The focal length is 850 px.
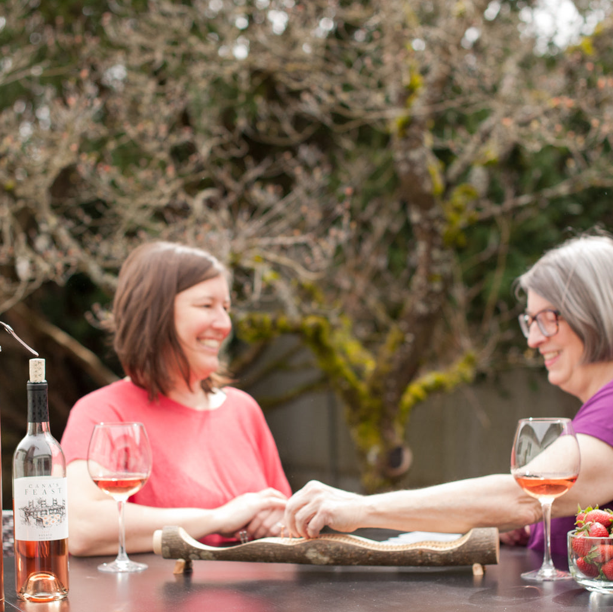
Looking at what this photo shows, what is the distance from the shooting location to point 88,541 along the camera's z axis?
1.77m

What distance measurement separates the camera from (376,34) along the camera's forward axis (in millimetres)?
4827

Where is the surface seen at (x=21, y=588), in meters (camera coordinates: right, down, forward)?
(-0.45, 0.45, 1.34)

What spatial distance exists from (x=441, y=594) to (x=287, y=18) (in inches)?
174

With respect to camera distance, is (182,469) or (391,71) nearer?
(182,469)

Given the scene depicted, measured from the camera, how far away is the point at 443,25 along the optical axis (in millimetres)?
4948

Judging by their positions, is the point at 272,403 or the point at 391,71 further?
the point at 272,403

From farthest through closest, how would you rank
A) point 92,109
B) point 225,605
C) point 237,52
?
point 237,52
point 92,109
point 225,605

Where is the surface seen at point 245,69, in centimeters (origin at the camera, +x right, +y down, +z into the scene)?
(-39, -149, 536)

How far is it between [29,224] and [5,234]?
1413 mm

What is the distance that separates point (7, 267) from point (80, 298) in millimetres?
1270

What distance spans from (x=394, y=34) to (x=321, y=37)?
50 cm

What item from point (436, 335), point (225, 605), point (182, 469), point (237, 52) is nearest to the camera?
point (225, 605)

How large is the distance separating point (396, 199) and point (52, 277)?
2.91 meters

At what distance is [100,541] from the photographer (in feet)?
5.84

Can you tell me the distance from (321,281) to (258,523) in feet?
14.3

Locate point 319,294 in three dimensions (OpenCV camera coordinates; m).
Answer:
(0.09, -0.07, 5.47)

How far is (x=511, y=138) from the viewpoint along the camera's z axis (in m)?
4.93

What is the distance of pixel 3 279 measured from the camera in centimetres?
494

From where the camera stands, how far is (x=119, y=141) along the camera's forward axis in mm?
5406

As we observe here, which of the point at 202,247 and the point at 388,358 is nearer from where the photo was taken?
the point at 202,247

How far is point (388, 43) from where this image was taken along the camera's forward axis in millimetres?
4979

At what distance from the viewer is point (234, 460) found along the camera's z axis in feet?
7.28
